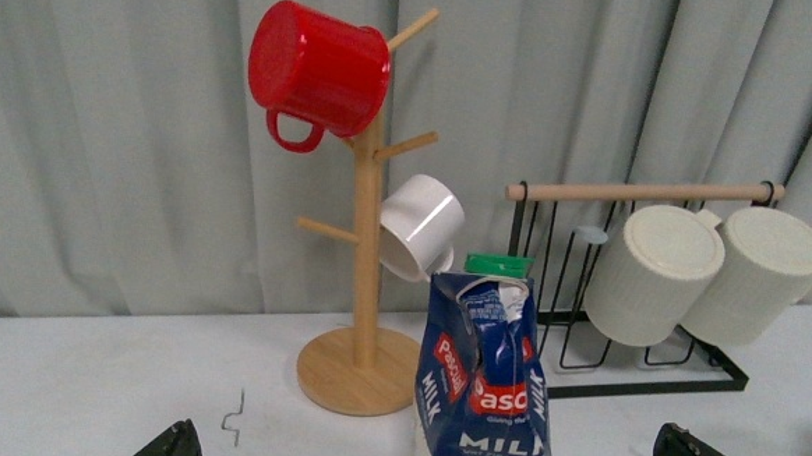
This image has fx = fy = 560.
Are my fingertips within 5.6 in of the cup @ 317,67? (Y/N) N
